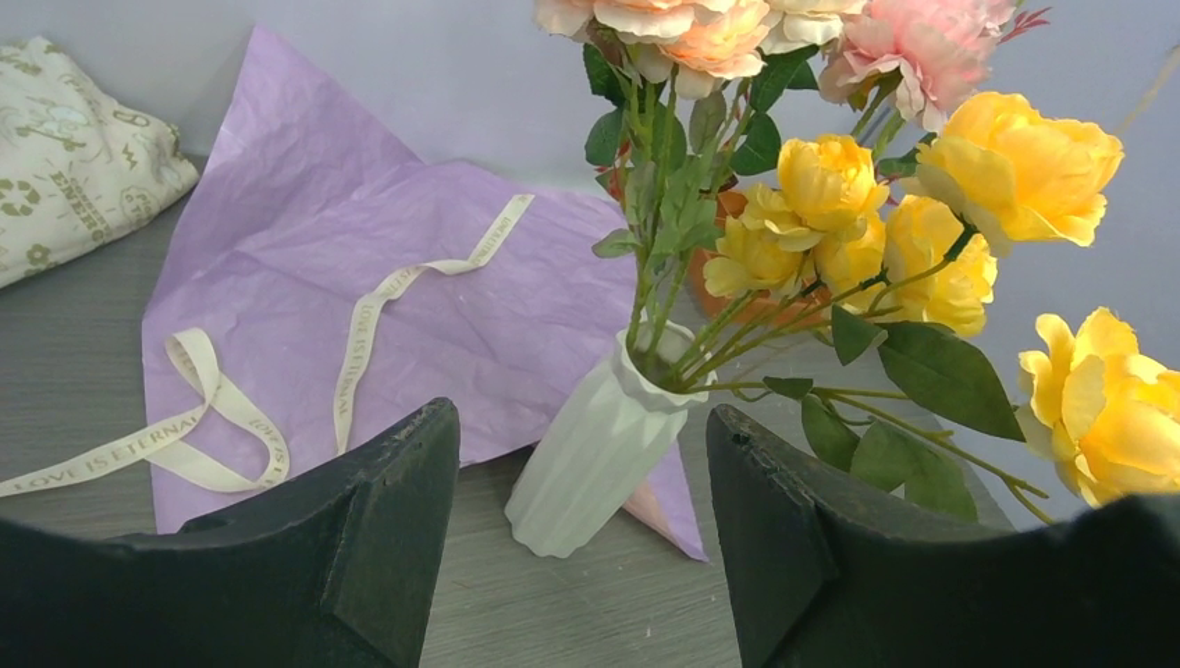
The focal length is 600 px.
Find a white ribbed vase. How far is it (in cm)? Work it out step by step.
Position in the image: (596, 452)
Endpoints: (553, 422), (636, 485)
Apparent size = √((636 - 553)² + (485 - 422)²) = 104 px
Physical size ≈ 7.5 cm
Depth = focal length · physical size / apparent size = 600 · 7.5 / 104 = 43.3 cm
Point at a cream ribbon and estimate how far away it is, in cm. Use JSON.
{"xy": [209, 404], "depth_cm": 48.4}
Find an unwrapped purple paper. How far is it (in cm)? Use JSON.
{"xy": [348, 237], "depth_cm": 66.6}
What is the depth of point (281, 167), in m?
0.616
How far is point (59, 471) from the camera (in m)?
0.420
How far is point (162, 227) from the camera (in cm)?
58.1
